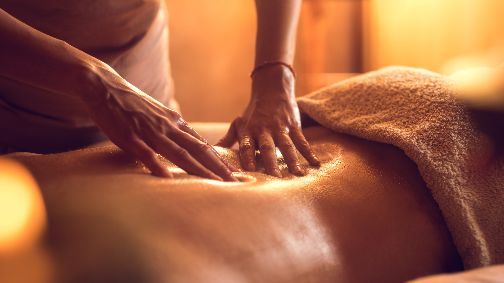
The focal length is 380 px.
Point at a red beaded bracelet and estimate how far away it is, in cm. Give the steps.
Position in the image: (271, 64)
Edge pixels: (252, 70), (292, 66)
Span in the image = sqrt((292 - 252)**2 + (70 - 66)**2) = 40 px
True span ~ 5.7 cm
Distance = focal length * true span / span in the image = 380 * 5.7 / 40 = 54.1 cm
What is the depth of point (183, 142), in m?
0.335
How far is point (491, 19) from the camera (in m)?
0.768
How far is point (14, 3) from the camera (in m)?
0.443
